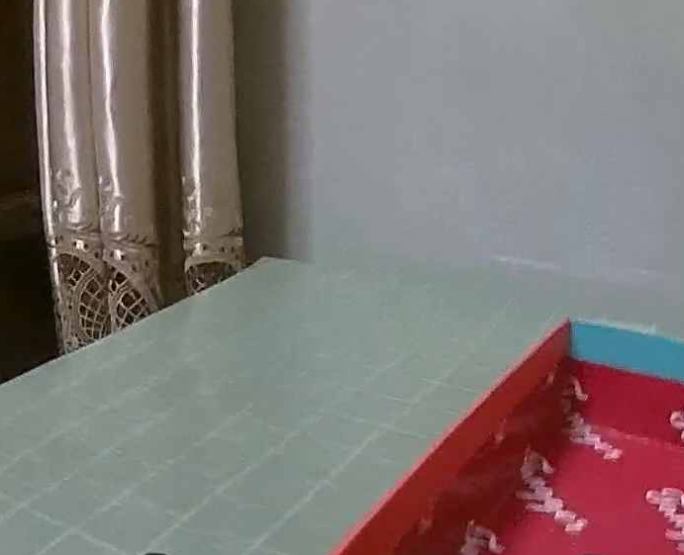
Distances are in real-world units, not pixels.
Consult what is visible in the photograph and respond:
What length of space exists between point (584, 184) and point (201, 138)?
1.090 ft

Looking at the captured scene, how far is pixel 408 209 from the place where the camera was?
66.1cm

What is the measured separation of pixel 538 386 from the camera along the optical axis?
32.4 cm

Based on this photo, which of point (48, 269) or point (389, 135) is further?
point (48, 269)

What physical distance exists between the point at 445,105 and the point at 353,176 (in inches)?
4.48

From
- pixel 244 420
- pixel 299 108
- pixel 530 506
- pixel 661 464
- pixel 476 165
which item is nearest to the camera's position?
pixel 530 506

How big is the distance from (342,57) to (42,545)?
51.3 cm

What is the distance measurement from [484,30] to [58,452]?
46.1 cm

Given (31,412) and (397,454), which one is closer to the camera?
(397,454)

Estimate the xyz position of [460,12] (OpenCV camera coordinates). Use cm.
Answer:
(9.7, -22.8, 59.4)

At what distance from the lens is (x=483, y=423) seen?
0.891 ft

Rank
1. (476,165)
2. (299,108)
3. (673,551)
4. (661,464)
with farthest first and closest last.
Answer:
(299,108) → (476,165) → (661,464) → (673,551)

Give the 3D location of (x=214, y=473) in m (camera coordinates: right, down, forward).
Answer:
(-0.059, 0.089, 0.327)

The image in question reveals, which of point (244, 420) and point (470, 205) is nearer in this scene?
point (244, 420)

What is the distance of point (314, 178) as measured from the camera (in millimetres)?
705

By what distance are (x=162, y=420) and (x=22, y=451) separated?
0.077m

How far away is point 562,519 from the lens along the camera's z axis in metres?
0.284

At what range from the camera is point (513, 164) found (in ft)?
1.974

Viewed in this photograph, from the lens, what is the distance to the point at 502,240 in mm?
622

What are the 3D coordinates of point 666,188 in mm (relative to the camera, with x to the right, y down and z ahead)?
(252, -76, 538)

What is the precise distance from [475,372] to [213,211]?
0.332 meters

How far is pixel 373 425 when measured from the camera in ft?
1.216

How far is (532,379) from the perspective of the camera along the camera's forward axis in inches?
12.45
